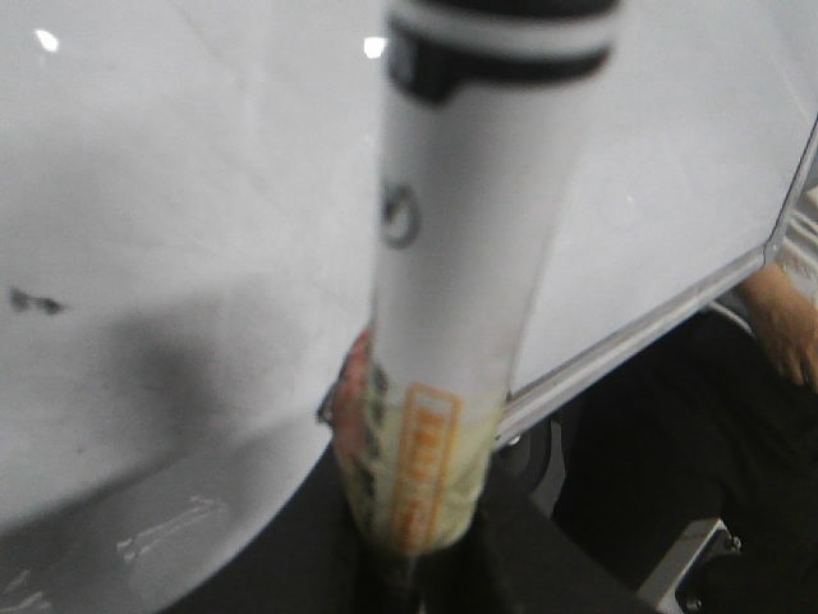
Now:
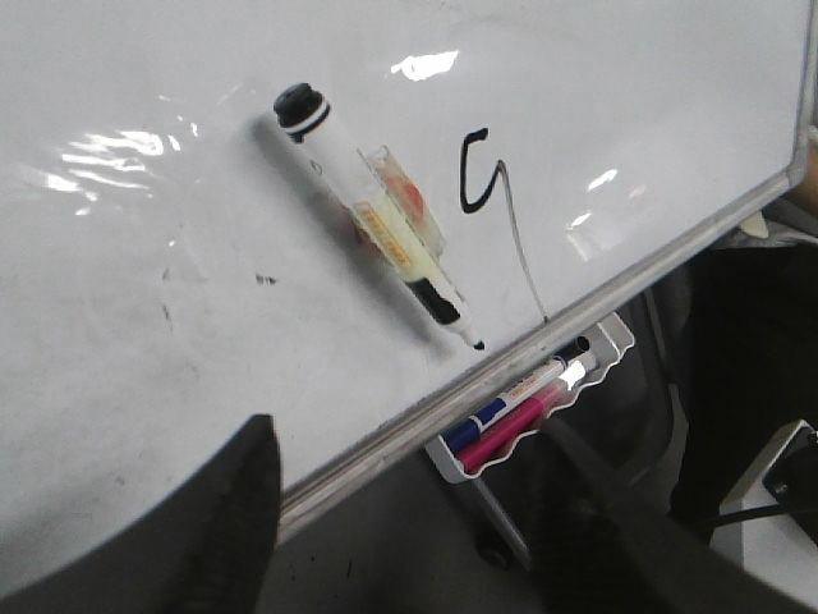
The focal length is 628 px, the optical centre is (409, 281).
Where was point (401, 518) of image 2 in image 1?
hidden
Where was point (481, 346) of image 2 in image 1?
hidden
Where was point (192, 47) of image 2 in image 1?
out of view
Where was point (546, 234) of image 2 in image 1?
[541, 285]
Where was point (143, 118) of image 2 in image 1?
out of view
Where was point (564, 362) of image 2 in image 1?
hidden
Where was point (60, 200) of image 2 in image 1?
out of view
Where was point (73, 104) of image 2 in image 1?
out of view
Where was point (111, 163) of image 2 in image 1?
out of view
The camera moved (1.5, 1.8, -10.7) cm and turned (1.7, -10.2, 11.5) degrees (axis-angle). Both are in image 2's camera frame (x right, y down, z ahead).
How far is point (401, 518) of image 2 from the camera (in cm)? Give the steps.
Match in image 1: hidden, so can't triangulate
Depth by eye ≈ 112.8 cm
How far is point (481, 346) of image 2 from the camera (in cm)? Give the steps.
Match in image 1: hidden, so can't triangulate
Depth by eye ≈ 28.1 cm
